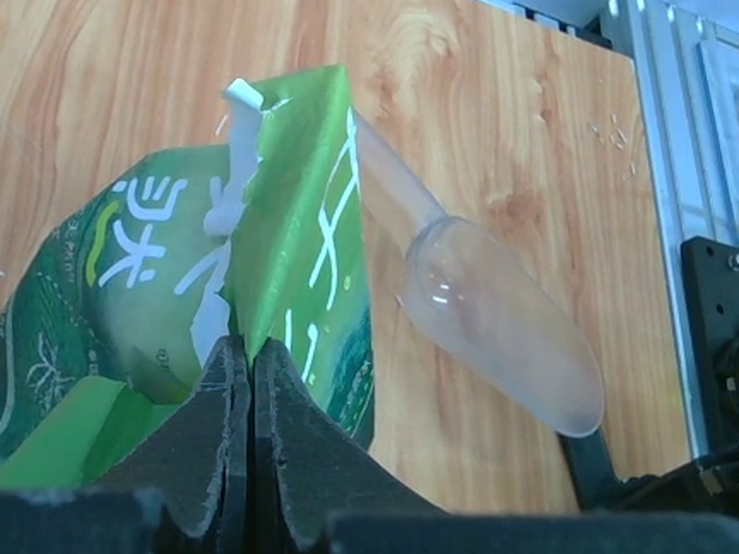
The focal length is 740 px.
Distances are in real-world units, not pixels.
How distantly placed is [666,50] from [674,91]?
0.039 metres

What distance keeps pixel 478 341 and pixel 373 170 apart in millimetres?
107

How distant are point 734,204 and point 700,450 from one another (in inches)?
7.51

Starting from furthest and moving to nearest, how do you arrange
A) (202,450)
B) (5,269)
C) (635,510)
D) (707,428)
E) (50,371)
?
(707,428) → (635,510) → (5,269) → (50,371) → (202,450)

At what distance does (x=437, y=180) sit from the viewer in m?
0.439

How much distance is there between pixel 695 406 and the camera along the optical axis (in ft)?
1.535

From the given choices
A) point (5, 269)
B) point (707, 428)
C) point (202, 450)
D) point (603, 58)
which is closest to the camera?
point (202, 450)

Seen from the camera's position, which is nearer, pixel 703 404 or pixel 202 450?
pixel 202 450

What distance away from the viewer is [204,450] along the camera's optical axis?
0.284 feet

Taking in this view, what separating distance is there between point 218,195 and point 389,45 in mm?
329

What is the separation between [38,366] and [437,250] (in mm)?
254

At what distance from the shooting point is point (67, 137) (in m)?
0.336

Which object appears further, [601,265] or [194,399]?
[601,265]

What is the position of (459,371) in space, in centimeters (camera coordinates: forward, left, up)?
(39.7, -4.5, -4.9)

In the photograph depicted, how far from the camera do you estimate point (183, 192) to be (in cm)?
16.6

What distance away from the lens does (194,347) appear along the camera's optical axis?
14.7cm

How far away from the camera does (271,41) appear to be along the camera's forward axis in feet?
1.365

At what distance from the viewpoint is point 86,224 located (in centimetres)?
18.3

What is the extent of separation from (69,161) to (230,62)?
11.2 centimetres

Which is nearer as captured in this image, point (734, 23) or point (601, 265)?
point (601, 265)

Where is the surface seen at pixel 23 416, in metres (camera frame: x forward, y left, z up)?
(0.193, 0.095, -0.039)

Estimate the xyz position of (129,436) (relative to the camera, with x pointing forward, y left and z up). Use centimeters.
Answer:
(14.7, 5.0, -3.3)

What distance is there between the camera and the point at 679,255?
51.3 centimetres
